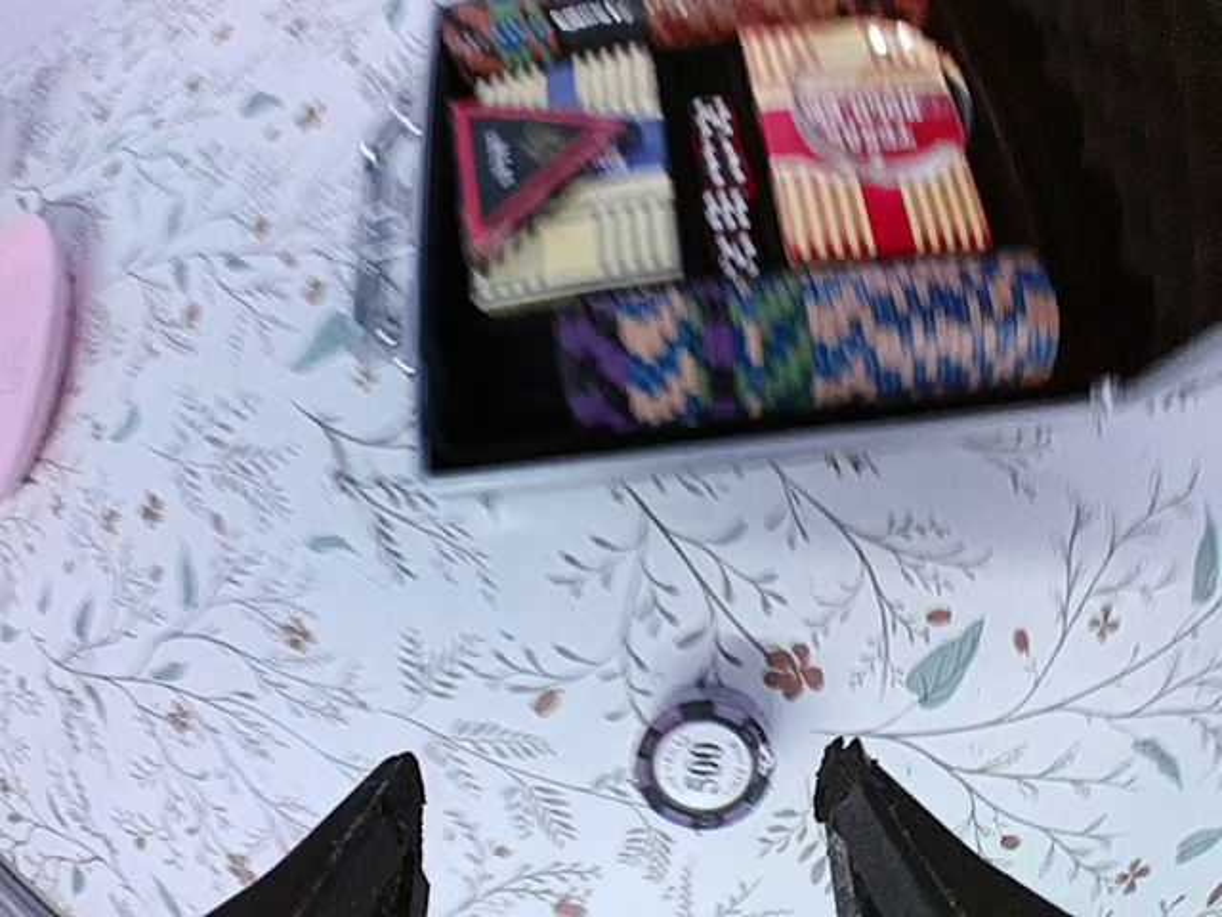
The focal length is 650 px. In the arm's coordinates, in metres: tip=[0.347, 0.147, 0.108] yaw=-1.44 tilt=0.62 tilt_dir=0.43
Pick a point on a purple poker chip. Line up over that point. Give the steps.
Purple poker chip: pixel (701, 772)
Going straight down, the gripper lands at: (688, 671)
Offset right in the picture ~ 0.007 m
Offset up in the picture ~ -0.025 m
Picture right, in the arm's axes = (cos(yaw), sin(yaw)) = (cos(-1.44), sin(-1.44)) = (0.130, -0.991)
Picture up, in the arm's axes = (-sin(yaw), cos(yaw)) = (0.991, 0.130)
Move = offset right * picture right + offset up * picture up = 0.007 * (0.130, -0.991) + (-0.025) * (0.991, 0.130) = (-0.024, -0.010) m
Target = tip + move = (0.347, 0.147) + (-0.024, -0.010) = (0.323, 0.137) m
Distance to move = sqrt((-0.024)**2 + (-0.010)**2) = 0.026 m
Lined up to begin with (within 0.02 m)? 0.026 >= 0.02, so no
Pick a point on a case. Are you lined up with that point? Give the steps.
Case: pixel (1096, 132)
Going straight down, the gripper lands at: (688, 671)
Offset right in the picture ~ 0.133 m
Offset up in the picture ~ 0.147 m
Picture right, in the arm's axes = (cos(yaw), sin(yaw)) = (cos(-1.44), sin(-1.44)) = (0.130, -0.991)
Picture up, in the arm's axes = (-sin(yaw), cos(yaw)) = (0.991, 0.130)
Move = offset right * picture right + offset up * picture up = 0.133 * (0.130, -0.991) + 0.147 * (0.991, 0.130) = (0.163, -0.113) m
Target = tip + move = (0.347, 0.147) + (0.163, -0.113) = (0.510, 0.034) m
Distance to move = sqrt(0.163**2 + (-0.113)**2) = 0.198 m
Lined up (within 0.02 m)? 0.198 >= 0.02, so no
